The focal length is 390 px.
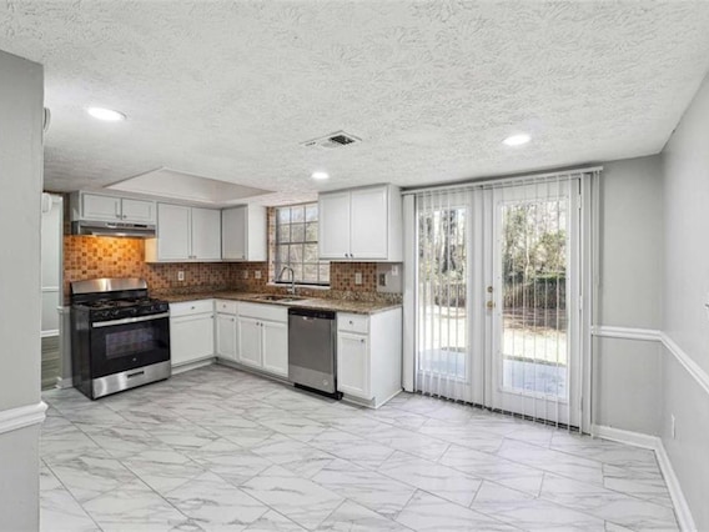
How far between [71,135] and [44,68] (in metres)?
0.97

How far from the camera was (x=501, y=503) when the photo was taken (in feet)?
7.20

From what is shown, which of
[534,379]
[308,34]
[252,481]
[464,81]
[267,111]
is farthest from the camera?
[534,379]

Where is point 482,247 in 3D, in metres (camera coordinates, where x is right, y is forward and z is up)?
(1.17, 3.56, 0.17)

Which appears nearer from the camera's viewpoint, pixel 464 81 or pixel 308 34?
pixel 308 34

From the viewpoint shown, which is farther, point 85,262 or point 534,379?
point 85,262

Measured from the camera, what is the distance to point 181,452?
2751 millimetres

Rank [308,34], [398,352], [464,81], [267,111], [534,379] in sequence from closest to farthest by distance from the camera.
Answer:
[308,34] → [464,81] → [267,111] → [534,379] → [398,352]

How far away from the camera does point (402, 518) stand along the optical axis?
6.75 feet

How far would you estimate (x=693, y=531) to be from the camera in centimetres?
185

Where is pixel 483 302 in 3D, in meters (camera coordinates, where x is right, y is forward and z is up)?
(1.19, 3.57, -0.34)

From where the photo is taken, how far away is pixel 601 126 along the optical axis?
2213 millimetres

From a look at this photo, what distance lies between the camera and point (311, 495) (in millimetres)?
2271

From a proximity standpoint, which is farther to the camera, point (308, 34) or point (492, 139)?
point (492, 139)

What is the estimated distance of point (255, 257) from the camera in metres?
5.25

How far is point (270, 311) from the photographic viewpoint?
4.42m

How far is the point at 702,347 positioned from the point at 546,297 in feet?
4.91

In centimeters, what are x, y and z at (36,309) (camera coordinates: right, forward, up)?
(-123, 148, -17)

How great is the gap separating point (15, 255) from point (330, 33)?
1396 mm

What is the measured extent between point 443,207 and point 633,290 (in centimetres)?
167

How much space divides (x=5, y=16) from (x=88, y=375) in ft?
11.7

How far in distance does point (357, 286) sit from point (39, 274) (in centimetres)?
324

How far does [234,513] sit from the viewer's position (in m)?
2.09
